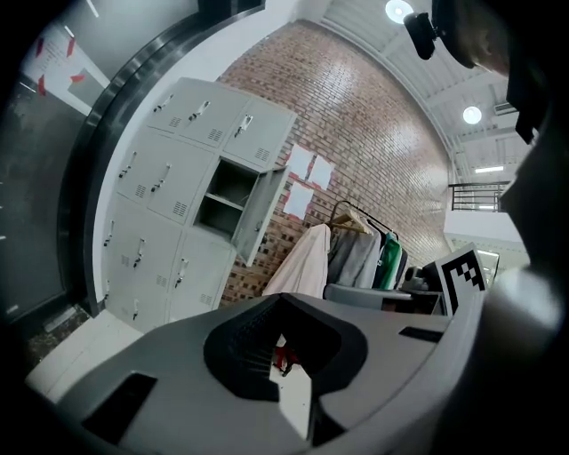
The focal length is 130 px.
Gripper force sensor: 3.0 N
Operator: Less than 90 cm between the lens and the spot at (393,210)?
Robot: No.
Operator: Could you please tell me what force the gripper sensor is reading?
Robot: The gripper force sensor is reading 3.0 N.
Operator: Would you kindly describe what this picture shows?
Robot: A tilted wide-angle view shows a grey gripper in front of a bank of metal lockers with one door open, a brick wall with papers on it, and a rack of hanging clothes.
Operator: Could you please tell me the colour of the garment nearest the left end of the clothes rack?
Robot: The garment at the left end of the rack is pale pink.
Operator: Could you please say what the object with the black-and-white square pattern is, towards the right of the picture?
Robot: It looks like a printed fiducial marker, with black squares on a white background.
